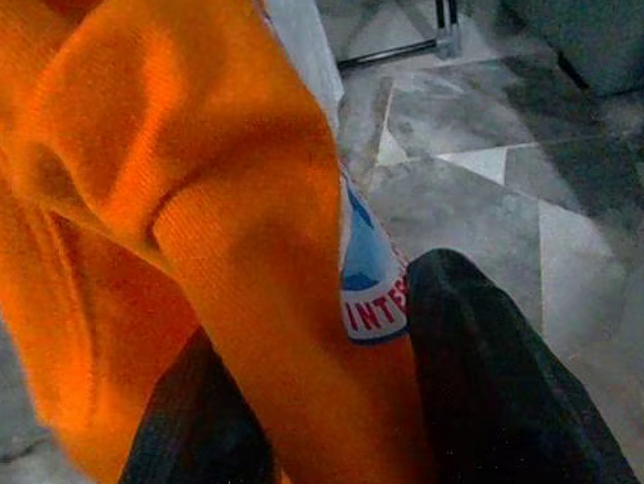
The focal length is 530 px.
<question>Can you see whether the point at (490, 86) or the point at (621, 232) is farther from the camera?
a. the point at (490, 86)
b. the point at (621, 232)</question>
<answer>a</answer>
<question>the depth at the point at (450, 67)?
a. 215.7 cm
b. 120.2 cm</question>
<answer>b</answer>
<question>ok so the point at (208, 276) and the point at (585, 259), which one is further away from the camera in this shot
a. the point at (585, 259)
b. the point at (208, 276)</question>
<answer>a</answer>
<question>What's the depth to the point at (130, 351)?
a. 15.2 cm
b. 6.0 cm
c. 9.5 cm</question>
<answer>c</answer>
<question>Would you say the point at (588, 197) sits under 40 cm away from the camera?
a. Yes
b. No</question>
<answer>b</answer>
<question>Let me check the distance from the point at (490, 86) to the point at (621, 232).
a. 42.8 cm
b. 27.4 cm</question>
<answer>a</answer>
